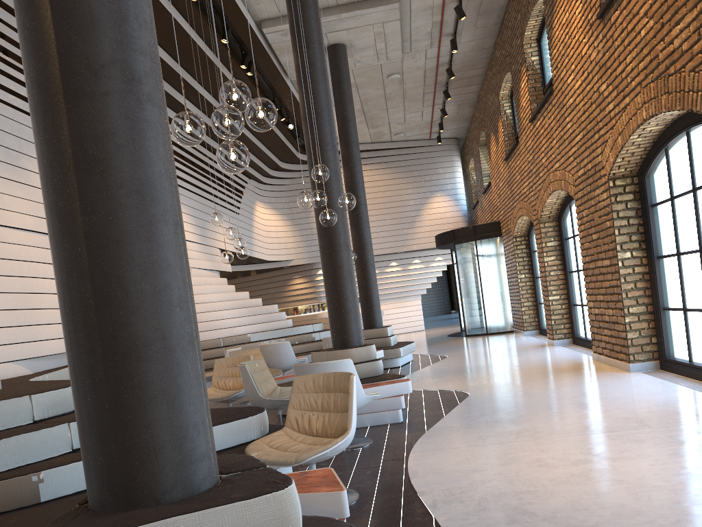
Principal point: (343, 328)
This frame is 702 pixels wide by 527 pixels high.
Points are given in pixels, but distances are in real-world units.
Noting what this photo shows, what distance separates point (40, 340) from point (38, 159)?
5789 mm

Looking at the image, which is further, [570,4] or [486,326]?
[486,326]

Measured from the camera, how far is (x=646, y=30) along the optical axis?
536 cm

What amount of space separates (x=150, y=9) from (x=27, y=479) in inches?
94.7

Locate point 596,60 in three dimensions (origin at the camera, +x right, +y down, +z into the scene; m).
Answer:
(2.80, -2.97, 6.70)

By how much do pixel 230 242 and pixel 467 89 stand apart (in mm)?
7003

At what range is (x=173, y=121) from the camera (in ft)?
9.60

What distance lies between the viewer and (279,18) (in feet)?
33.3

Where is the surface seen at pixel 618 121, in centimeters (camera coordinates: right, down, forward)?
(286, -216, 628)

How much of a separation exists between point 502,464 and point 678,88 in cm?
342

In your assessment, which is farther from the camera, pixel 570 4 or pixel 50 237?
pixel 570 4

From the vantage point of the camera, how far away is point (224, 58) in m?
11.0

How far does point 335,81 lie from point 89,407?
35.1 ft

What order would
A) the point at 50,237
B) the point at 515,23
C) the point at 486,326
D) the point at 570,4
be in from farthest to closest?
the point at 486,326 > the point at 515,23 > the point at 570,4 > the point at 50,237

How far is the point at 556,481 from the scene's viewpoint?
353 centimetres

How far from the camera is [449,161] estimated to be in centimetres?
1953

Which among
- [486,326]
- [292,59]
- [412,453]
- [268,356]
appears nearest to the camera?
[412,453]

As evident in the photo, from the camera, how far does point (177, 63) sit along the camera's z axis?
34.4 feet

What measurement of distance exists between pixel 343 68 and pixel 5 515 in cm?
1011

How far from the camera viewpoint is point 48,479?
3.15 metres

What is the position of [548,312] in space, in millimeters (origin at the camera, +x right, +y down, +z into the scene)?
(3649, -292, 10770)

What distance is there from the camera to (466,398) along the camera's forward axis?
6.67 metres

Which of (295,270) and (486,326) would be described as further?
(295,270)
